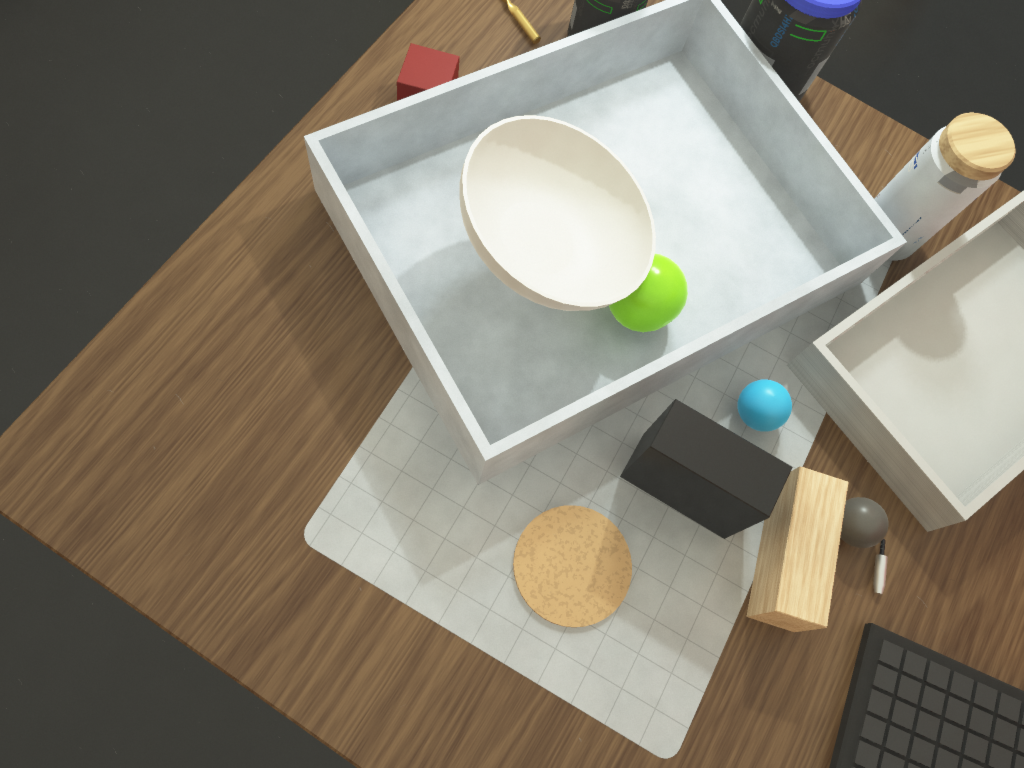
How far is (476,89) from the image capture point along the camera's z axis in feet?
2.27

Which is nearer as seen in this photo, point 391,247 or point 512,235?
point 512,235

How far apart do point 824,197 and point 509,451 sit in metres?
0.38

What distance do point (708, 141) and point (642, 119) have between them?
0.07 meters

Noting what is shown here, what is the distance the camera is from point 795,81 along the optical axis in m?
0.75

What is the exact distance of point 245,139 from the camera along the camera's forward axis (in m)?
1.61

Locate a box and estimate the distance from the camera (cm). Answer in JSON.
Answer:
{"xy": [706, 471], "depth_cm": 56.7}

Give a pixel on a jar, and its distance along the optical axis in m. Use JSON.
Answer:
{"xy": [945, 177], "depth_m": 0.640}

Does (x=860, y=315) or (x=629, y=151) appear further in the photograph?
(x=629, y=151)

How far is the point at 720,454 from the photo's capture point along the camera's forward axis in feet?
1.88

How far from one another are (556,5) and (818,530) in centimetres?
56.6

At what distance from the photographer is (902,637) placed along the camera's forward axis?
2.036 feet

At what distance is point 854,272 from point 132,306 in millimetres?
593

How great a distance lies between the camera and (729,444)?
57.6 cm

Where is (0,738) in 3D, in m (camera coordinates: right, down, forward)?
(-0.764, 0.529, 1.210)

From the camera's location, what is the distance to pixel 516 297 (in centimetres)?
69.5

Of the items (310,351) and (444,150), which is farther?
(444,150)

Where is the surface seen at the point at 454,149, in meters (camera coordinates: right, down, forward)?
(-0.053, -0.214, 0.740)

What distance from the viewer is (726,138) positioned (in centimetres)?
77.8
